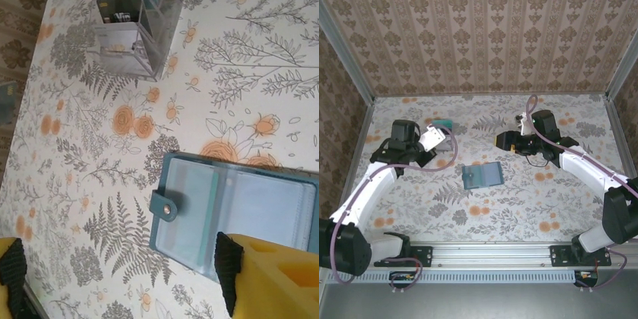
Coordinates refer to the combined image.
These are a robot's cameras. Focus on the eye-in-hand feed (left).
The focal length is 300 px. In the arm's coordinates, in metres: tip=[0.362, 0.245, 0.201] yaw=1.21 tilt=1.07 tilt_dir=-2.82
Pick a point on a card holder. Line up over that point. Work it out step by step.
Card holder: at (244, 209)
Where the gripper would land: (310, 236)
Offset right in the image ≈ -0.045 m
Offset up in the image ≈ 0.022 m
Image right, in the arm's axes = (cos(yaw), sin(yaw)) = (cos(1.21), sin(1.21)) = (0.353, 0.936)
Image up, in the arm's axes = (-sin(yaw), cos(yaw)) = (-0.936, 0.353)
Move = offset right × image right + offset up × image up = -0.045 × (0.353, 0.936) + 0.022 × (-0.936, 0.353) = (-0.036, -0.034) m
Target = tip + move = (0.362, 0.245) + (-0.036, -0.034) = (0.326, 0.211) m
Length of the move = √((-0.036)² + (-0.034)²) = 0.050 m
Lined up already (within 0.02 m)? 0.050 ≥ 0.02, so no
